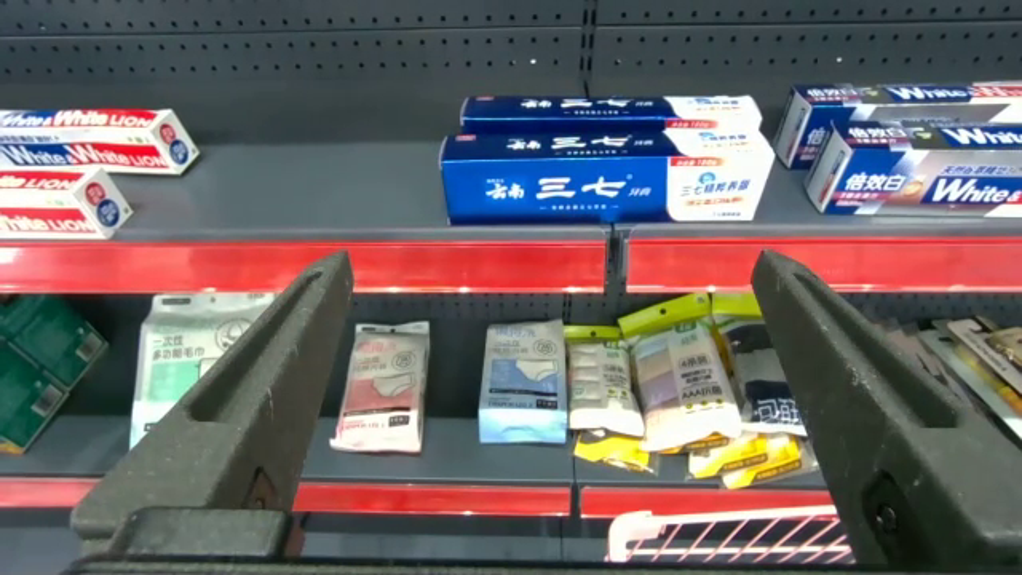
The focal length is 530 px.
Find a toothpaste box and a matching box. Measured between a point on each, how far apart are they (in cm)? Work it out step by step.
Toothpaste box: pixel (122, 141), depth ~ 43.7 cm
Matching box: pixel (911, 168), depth ~ 37.0 cm
Offset across the image ~ 60.6 cm
Depth offset = 43.7 - 37.0 = 6.7 cm
Total distance = sqrt(offset across the image**2 + depth offset**2) = sqrt(60.6**2 + 6.7**2) = 61.0 cm
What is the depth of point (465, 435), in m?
0.742
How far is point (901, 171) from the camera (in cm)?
37.2
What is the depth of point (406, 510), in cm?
71.8
